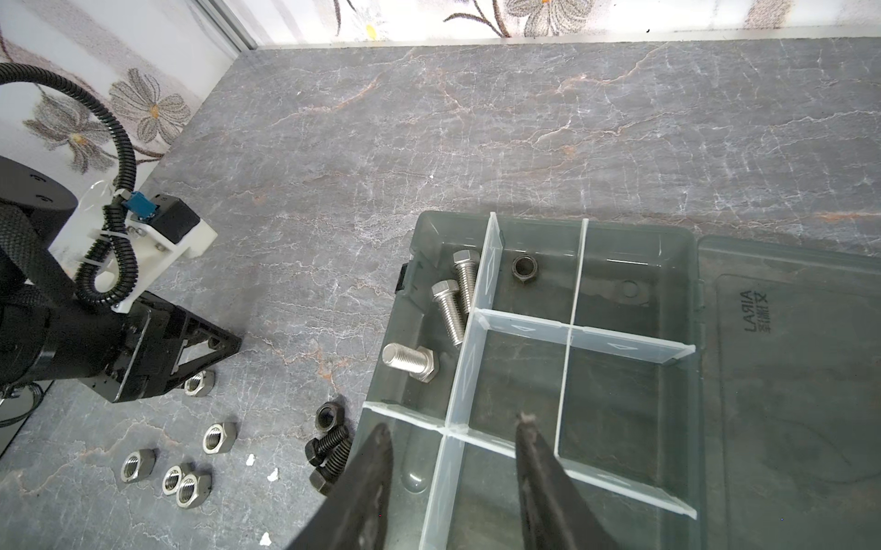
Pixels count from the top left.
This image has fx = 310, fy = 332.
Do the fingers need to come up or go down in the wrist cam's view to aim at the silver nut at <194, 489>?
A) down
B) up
A
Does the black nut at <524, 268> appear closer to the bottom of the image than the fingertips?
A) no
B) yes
A
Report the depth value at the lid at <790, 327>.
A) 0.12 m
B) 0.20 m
B
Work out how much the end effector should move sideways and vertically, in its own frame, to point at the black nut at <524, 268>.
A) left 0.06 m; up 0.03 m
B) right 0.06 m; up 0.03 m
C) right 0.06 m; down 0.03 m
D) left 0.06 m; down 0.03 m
C
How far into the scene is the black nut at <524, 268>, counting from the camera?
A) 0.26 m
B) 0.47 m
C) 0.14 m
A
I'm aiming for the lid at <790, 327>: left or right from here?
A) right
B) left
A
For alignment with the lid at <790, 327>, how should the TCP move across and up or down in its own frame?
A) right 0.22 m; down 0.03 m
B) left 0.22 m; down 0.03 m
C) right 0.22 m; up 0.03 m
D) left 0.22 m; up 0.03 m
A
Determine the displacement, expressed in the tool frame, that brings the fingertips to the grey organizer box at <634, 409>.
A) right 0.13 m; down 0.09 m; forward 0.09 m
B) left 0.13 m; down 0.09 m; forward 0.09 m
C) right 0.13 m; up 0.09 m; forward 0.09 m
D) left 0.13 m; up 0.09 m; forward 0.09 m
A
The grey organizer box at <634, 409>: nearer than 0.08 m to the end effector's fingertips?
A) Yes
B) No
B
